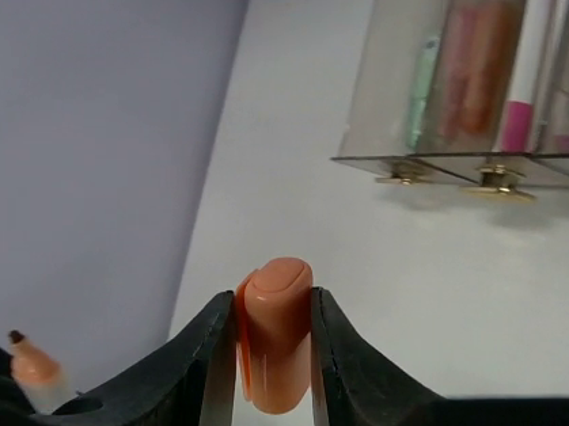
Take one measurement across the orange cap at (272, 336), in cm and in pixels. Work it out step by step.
Physical span ~ 4.3 cm
Opposite edges: (272, 261), (272, 414)
Span in the image = 414 - 261 = 153 px
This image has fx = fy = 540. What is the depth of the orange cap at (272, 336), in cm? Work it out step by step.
Depth = focal length * physical span / span in the image = 540 * 4.3 / 153 = 15.2 cm
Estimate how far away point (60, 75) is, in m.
0.673
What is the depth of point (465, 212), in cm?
34.0
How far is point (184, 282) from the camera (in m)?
0.764
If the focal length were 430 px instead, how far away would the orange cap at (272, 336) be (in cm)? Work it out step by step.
Depth = focal length * physical span / span in the image = 430 * 4.3 / 153 = 12.1 cm
